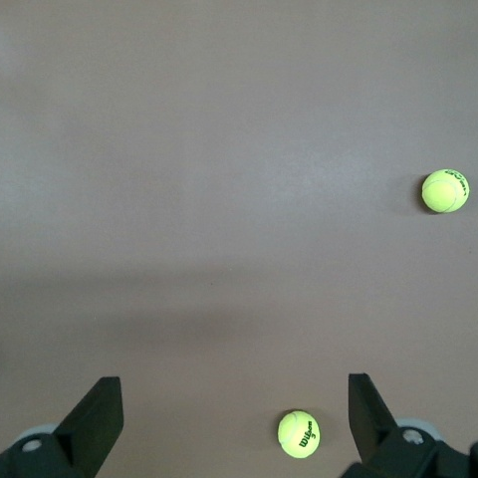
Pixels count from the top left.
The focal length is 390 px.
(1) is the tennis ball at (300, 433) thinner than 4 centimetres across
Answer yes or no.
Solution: No
